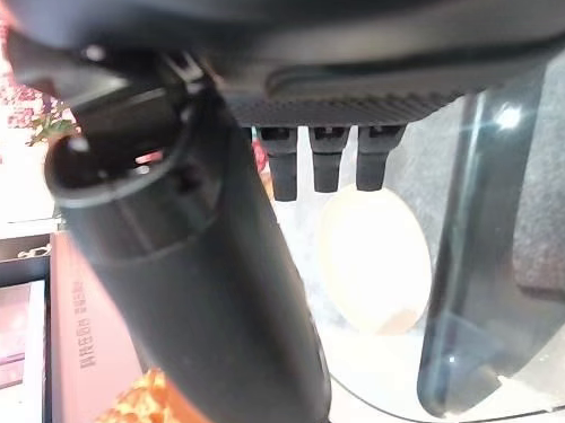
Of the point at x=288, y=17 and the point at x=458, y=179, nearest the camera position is the point at x=288, y=17.
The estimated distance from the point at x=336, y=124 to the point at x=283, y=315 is 4.7 cm.
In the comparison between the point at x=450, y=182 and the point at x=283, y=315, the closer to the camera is the point at x=283, y=315.
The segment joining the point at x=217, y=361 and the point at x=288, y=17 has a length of 5.9 cm.
